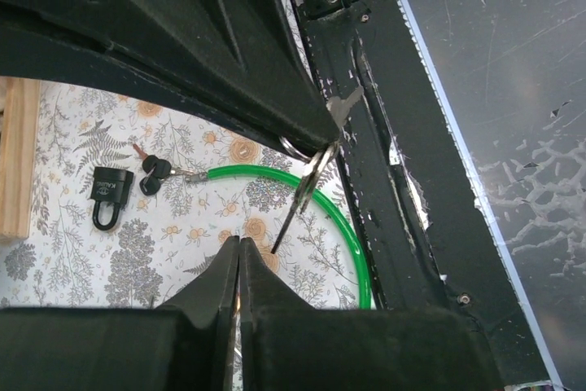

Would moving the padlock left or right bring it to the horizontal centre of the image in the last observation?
right
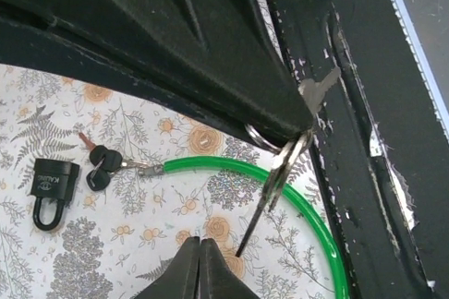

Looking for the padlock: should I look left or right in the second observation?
left
